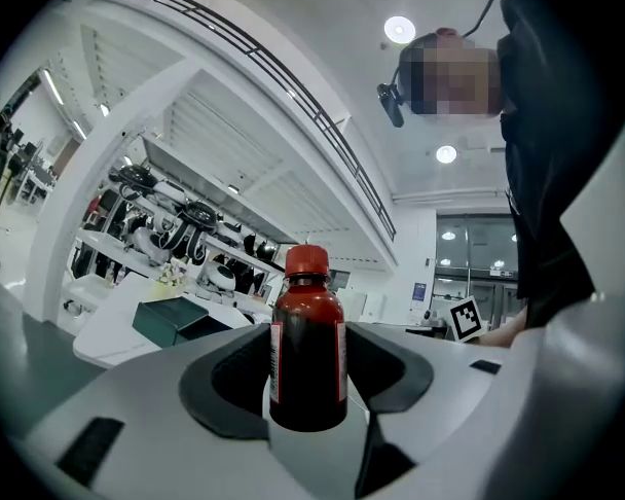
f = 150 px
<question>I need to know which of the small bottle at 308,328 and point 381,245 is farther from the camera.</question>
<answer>point 381,245</answer>
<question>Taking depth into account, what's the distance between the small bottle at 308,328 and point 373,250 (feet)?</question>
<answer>11.3 feet</answer>
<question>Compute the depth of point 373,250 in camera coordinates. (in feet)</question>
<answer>10.7 feet</answer>
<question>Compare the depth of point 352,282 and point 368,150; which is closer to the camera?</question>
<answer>point 368,150</answer>
